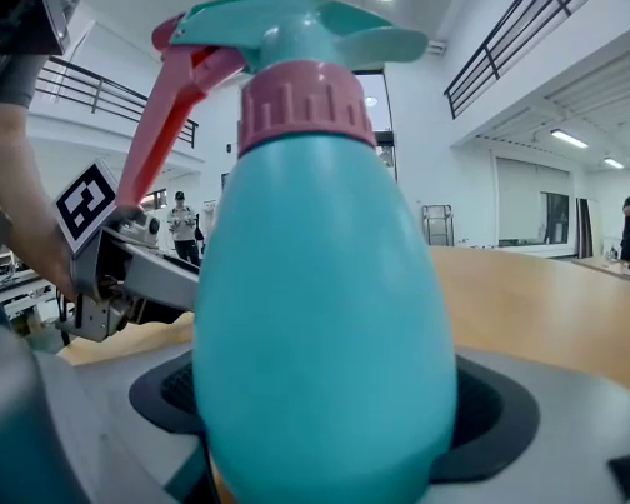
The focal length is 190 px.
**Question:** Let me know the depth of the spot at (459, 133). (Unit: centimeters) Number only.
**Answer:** 254.5

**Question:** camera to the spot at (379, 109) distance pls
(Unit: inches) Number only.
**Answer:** 130.9

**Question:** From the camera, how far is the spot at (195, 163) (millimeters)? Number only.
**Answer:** 3700

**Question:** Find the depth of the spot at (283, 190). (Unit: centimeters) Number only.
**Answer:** 12.1

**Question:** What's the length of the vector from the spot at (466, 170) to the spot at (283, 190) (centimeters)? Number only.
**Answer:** 450.9

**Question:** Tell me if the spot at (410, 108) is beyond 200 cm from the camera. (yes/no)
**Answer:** yes

